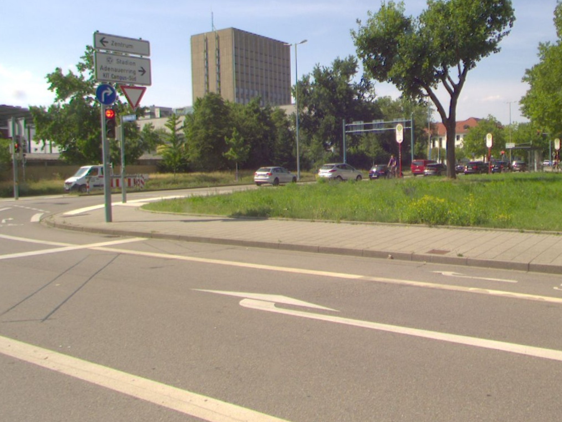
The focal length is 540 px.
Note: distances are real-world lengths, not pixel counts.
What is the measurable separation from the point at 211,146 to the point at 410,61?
1921 inches

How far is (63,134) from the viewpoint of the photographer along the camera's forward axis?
57989 mm

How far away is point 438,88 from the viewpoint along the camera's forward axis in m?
27.8

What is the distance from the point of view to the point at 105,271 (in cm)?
906

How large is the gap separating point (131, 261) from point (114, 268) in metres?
0.71

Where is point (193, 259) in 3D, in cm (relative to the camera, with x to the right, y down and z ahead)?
(-151, 82, 1007)

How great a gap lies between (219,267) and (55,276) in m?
2.42

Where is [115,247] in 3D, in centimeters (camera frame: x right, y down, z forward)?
(-340, 71, 1203)

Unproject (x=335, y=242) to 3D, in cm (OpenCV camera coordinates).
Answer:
(112, 60, 1087)

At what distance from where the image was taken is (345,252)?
10.2 meters

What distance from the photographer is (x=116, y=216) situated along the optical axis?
18.0 meters

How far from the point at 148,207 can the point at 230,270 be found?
1147 centimetres

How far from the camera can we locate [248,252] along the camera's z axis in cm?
1088

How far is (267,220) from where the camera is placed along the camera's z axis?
1501 centimetres

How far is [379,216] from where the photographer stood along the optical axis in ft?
44.2

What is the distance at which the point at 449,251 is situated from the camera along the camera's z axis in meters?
9.39

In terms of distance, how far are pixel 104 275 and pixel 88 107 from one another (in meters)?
55.5

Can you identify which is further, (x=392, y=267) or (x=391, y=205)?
(x=391, y=205)

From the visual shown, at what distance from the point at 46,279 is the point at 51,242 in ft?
16.0

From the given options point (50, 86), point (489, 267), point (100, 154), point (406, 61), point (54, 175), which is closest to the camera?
point (489, 267)

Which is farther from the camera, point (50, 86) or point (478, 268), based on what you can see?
point (50, 86)

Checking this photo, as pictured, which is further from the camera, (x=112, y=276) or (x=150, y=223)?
(x=150, y=223)

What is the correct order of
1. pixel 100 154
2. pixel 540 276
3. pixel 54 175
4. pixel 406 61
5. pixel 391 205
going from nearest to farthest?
pixel 540 276, pixel 391 205, pixel 406 61, pixel 100 154, pixel 54 175
